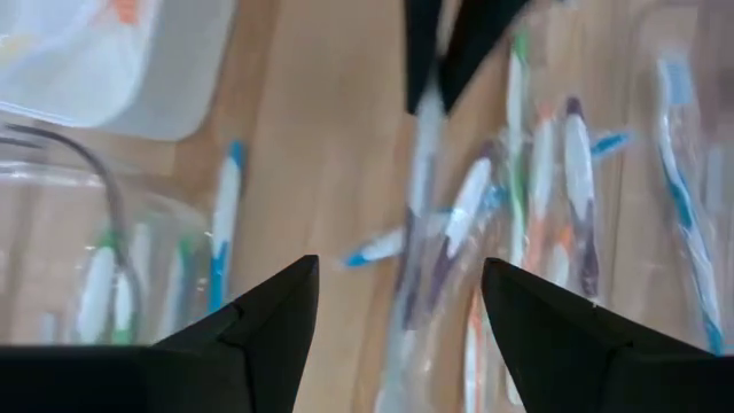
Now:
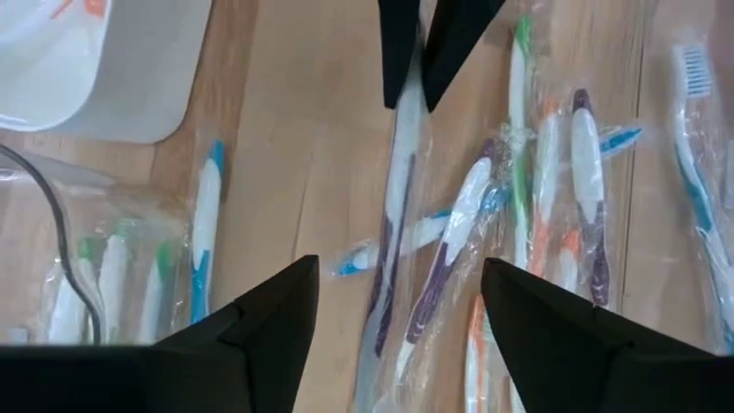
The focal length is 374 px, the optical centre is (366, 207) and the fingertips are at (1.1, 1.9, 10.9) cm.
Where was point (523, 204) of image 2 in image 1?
[520, 202]
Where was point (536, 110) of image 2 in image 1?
[532, 115]
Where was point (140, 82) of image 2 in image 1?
[172, 84]
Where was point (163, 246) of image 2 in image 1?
[185, 235]
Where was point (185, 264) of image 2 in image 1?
[205, 253]
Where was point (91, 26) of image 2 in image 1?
[125, 34]
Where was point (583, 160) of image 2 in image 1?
[575, 161]
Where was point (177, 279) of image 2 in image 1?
[198, 266]
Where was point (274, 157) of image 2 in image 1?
[289, 157]
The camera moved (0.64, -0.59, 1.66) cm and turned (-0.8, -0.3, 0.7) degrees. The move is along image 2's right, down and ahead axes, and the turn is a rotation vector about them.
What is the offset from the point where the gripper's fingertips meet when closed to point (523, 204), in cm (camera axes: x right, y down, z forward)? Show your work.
Same point in image 1: (520, 202)
Lens distortion: small
Corrected for the turn = (520, 202) rotated by (0.8, 0.3, -0.7) degrees = (522, 195)
Parallax in y = 195 − 204 = -9 px, too small to triangulate
Depth ≈ 20.4 cm
Right of the camera = (x − centre x) × depth / focal length = (523 − 366) × 20.4 / 374 = 8.6 cm
Down from the camera = (y − centre y) × depth / focal length = (204 − 207) × 20.4 / 374 = -0.2 cm
From the fingertips = (right, down, depth) − fingertips = (8.6, -0.2, 20.4) − (1.1, 1.9, 10.9) = (7.5, -2.1, 9.5) cm
If I closed now, would that point be between the fingertips? no
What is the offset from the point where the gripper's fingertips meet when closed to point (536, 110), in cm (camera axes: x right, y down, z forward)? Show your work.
Same point in image 1: (532, 115)
Lens distortion: small
Corrected for the turn = (532, 115) rotated by (0.8, 0.3, -0.7) degrees = (534, 107)
Parallax in y = 107 − 110 = -3 px, too small to triangulate
Depth ≈ 21.3 cm
Right of the camera = (x − centre x) × depth / focal length = (536 − 366) × 21.3 / 374 = 9.7 cm
Down from the camera = (y − centre y) × depth / focal length = (110 − 207) × 21.3 / 374 = -5.5 cm
From the fingertips = (right, down, depth) − fingertips = (9.7, -5.5, 21.3) − (1.1, 1.9, 10.9) = (8.6, -7.4, 10.4) cm
If I closed now, would that point be between the fingertips? no
